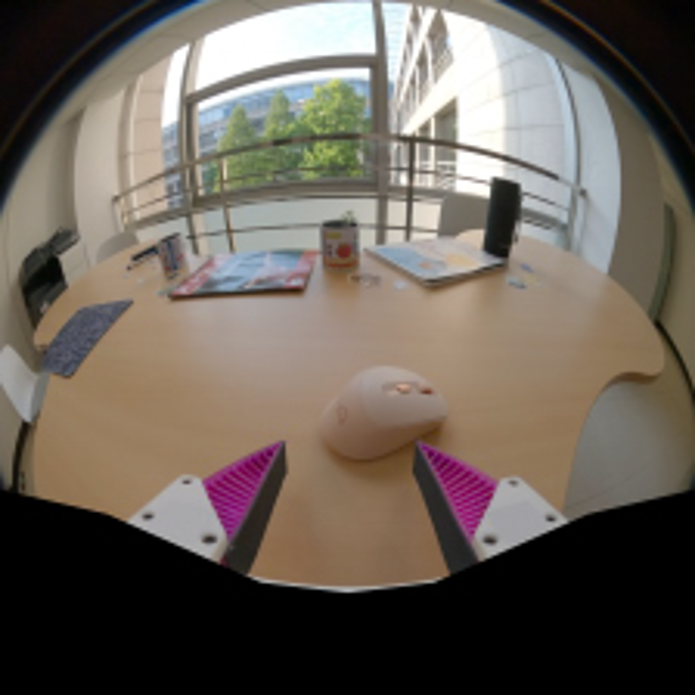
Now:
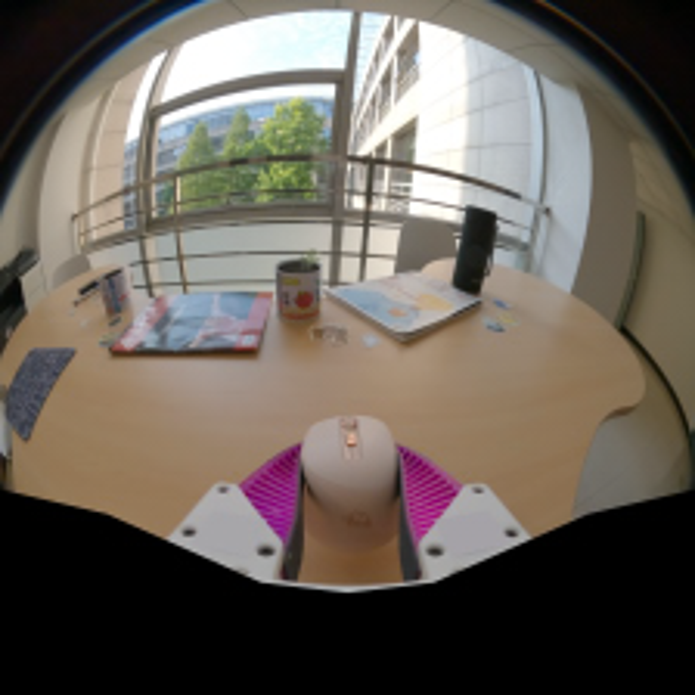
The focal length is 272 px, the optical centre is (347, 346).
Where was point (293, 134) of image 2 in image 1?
[335, 115]
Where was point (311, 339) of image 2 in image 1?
[350, 283]
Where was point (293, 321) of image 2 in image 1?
[335, 269]
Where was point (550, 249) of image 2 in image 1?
[588, 231]
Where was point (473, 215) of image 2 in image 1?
[497, 186]
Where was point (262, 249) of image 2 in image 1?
[310, 222]
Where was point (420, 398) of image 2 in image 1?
[437, 327]
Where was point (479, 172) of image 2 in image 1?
[520, 153]
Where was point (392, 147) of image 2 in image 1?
[435, 127]
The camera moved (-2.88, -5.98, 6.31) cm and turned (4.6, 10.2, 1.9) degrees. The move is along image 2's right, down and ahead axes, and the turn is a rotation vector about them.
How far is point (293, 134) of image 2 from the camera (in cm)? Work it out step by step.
Match in image 1: (335, 115)
Lens distortion: too large to triangulate
Depth by eye ~ 132.3 cm
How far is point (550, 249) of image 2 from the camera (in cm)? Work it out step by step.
Match in image 1: (588, 231)
Lens distortion: too large to triangulate
Depth by eye ~ 152.0 cm
